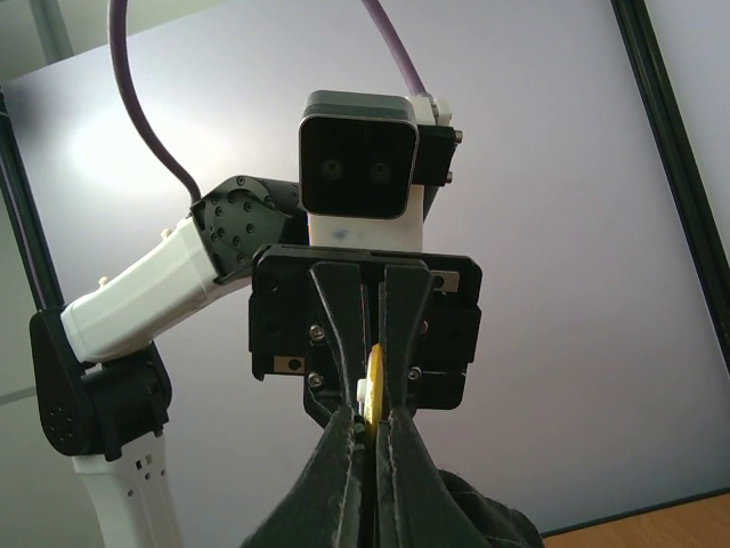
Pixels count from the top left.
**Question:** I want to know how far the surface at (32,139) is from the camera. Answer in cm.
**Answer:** 75.3

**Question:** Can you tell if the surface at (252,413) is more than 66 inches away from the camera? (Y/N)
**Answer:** N

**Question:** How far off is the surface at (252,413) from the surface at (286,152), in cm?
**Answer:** 43.0

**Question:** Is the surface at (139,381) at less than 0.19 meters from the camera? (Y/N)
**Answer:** N

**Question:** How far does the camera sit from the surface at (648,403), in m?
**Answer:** 0.683

